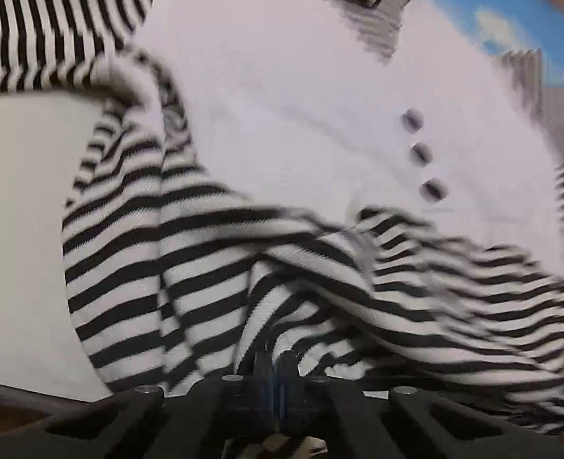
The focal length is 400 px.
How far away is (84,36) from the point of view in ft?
0.87

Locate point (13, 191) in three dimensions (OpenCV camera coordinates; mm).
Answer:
(-173, -28, 212)

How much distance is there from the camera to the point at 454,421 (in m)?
0.08

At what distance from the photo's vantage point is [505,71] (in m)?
0.48

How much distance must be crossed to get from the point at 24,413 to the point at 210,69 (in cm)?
28.2

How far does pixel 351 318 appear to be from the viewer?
20.1 cm

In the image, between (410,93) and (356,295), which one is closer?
(356,295)

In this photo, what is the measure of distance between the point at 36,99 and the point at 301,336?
10.09 inches

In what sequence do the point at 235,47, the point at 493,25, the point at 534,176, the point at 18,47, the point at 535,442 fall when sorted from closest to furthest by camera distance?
the point at 535,442 < the point at 18,47 < the point at 235,47 < the point at 534,176 < the point at 493,25

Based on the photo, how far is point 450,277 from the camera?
271mm

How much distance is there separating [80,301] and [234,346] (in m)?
0.09

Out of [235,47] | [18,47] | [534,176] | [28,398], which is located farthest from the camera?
[534,176]

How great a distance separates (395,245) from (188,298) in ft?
0.44

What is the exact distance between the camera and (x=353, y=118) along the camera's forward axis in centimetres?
31.9

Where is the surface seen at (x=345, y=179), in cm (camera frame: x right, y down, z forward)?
(4.5, -3.6, 28.0)

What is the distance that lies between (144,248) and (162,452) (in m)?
0.15

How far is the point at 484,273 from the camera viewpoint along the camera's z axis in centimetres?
28.7

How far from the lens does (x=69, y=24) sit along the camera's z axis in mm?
274

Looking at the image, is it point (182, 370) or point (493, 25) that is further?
point (493, 25)

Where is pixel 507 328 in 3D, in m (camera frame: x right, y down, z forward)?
(0.181, 0.075, 0.271)

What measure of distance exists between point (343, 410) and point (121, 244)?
0.16 m

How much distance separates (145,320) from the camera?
0.614ft

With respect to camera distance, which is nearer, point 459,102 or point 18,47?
point 18,47
